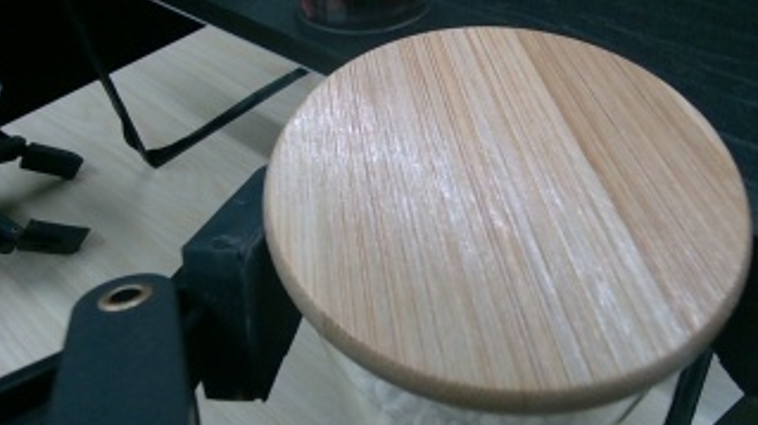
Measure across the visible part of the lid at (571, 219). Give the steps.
Physical size: about 6.3 cm
Edge pixels: (264, 219), (749, 219)
Apparent size = 749 - 264 = 485 px
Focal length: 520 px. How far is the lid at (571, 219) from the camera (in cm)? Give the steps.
Depth = focal length * physical size / apparent size = 520 * 6.3 / 485 = 6.8 cm
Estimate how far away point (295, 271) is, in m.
0.06
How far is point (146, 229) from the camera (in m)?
0.41
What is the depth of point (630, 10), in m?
0.23
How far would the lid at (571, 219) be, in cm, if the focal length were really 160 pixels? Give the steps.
Depth = focal length * physical size / apparent size = 160 * 6.3 / 485 = 2.1 cm
